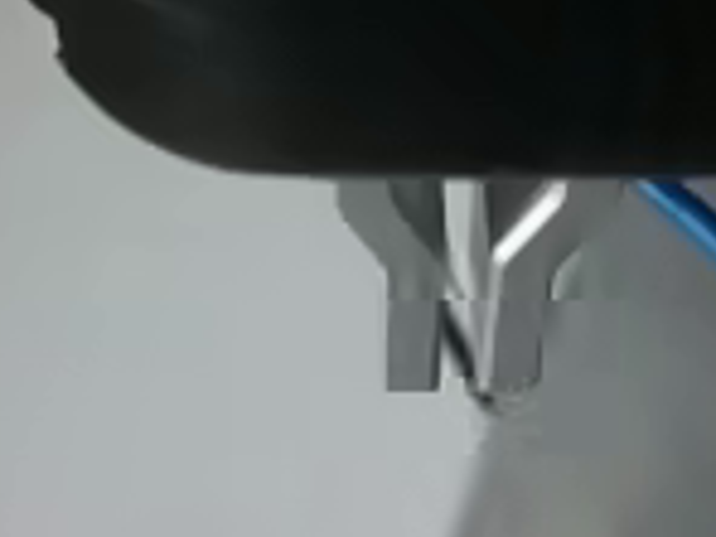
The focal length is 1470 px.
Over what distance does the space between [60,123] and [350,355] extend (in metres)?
0.085

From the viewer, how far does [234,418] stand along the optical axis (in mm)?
232

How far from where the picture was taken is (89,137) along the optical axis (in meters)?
0.274

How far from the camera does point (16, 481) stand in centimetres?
24.4

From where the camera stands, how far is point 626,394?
0.669ft

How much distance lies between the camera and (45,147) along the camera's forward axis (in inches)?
10.90

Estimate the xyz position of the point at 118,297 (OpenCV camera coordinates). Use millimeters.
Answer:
(-41, 5, 253)

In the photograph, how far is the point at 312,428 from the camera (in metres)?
0.226

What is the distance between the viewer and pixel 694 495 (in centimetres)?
19.4

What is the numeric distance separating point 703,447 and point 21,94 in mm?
155

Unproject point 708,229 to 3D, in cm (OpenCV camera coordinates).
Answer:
(5.0, -0.5, 21.0)

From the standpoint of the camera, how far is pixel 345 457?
221mm

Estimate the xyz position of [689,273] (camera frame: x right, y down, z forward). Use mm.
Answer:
(47, 1, 209)

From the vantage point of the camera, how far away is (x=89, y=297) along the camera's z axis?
256 millimetres
